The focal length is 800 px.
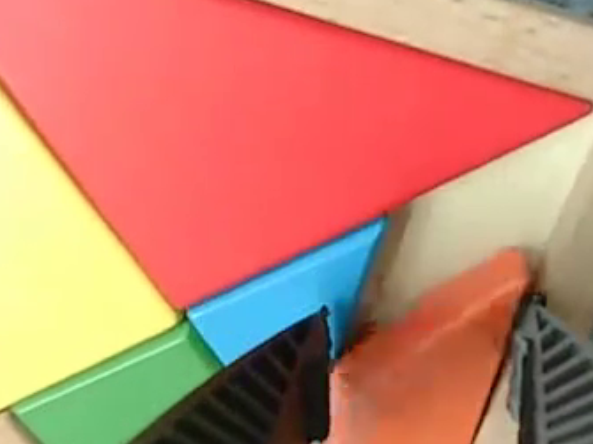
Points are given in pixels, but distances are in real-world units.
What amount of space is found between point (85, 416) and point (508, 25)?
9.3cm

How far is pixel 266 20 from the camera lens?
10.6 centimetres

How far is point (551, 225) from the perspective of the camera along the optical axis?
0.123m

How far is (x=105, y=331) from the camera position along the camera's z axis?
13.0cm

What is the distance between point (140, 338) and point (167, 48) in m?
0.048

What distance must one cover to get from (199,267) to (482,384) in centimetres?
5.0

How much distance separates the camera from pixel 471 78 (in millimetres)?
107

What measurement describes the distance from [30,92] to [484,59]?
6.2 centimetres

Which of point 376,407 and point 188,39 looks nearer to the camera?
point 188,39

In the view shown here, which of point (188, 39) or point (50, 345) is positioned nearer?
point (188, 39)

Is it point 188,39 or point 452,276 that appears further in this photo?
point 452,276

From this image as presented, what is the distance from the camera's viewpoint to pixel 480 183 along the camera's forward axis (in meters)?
0.120

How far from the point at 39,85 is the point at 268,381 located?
51mm

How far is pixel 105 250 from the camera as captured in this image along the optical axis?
12.3cm

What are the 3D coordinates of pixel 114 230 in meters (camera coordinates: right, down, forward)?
(-0.027, 0.001, 0.121)

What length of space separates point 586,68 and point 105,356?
0.086m

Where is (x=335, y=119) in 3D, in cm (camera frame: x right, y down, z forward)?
(0.5, -1.4, 11.1)

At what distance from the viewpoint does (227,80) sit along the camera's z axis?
10.9 cm

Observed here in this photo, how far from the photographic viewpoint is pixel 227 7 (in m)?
0.105

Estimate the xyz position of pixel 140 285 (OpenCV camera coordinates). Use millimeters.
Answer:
(-24, 10, 126)

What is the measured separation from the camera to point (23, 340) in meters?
0.132
